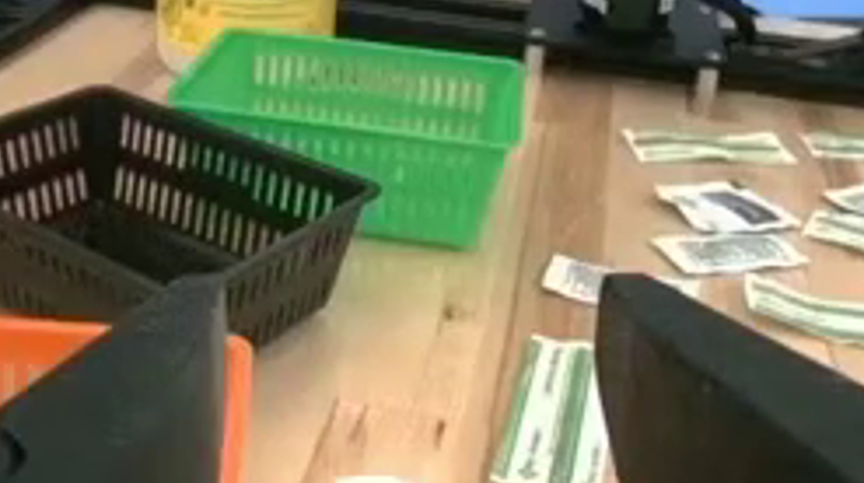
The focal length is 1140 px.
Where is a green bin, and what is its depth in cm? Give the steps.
Location: (442, 141)
Edge pixels: (204, 117), (506, 157)
Span in the image = √((506 - 204)² + (157 - 117)²) = 305 px
True span ≈ 13.1 cm
Depth = focal length × true span / span in the image = 1140 × 13.1 / 305 = 49.0 cm
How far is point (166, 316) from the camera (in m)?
0.094
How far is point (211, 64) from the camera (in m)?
0.557
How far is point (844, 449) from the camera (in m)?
0.070
